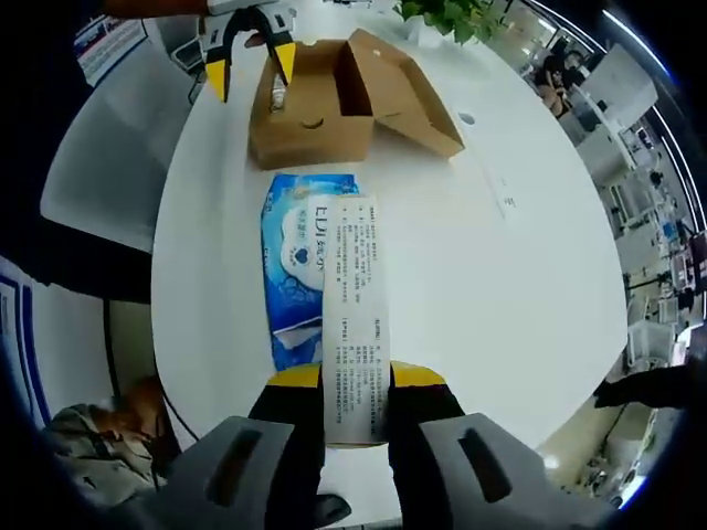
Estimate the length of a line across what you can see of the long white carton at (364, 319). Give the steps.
True size ≈ 2.7 cm
Endpoints: (323, 323), (388, 318)
Apparent size = √((388 - 323)² + (323 - 318)²) = 65 px
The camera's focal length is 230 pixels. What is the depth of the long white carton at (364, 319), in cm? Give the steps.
Distance from the camera = focal length × true size / apparent size = 230 × 2.7 / 65 = 9.6 cm
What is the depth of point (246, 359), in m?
0.239
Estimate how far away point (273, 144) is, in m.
0.255
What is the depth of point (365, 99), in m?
0.271
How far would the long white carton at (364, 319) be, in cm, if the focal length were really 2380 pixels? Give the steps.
Distance from the camera = focal length × true size / apparent size = 2380 × 2.7 / 65 = 98.9 cm
